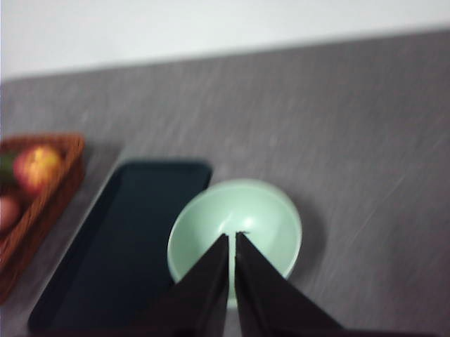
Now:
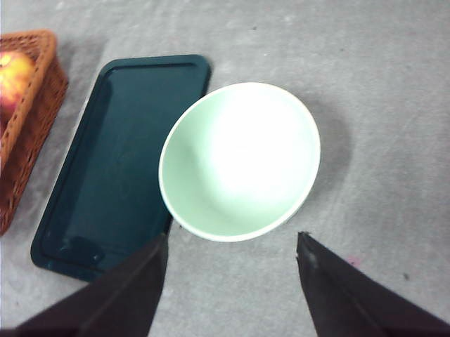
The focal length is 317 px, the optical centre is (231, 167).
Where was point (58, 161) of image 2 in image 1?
[65, 243]
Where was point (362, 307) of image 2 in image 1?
on the gripper
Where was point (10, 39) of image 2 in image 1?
[42, 138]
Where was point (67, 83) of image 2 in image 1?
[84, 176]
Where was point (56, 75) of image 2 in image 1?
[78, 169]
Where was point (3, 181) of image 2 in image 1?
[12, 257]
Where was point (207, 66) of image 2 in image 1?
[208, 170]
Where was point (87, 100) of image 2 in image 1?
[101, 191]
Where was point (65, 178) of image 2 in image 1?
[70, 258]
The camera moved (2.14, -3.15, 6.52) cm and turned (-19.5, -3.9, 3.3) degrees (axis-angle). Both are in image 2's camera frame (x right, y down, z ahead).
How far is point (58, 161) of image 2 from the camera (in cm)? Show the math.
Match in image 1: (65, 243)
Lens distortion: small
Without the rotation = (65, 243) rotated by (19.5, 3.9, -3.3) degrees = (97, 141)
Shift in x = 97 - 58 = 39 px
Pixels from centre = 97 - 231 = -134 px
Depth = (focal length · move right - pixels from centre · move ahead) / shift = (317 · 2.14 - (-134) · 6.52) / 39 = (678.38 - (-873.68)) / 39 = 1552.06 / 39 = 39.8 cm
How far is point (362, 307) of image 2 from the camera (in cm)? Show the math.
Match in image 1: it moves with the camera, so can't triangulate
Depth by eye ≈ 7.5 cm
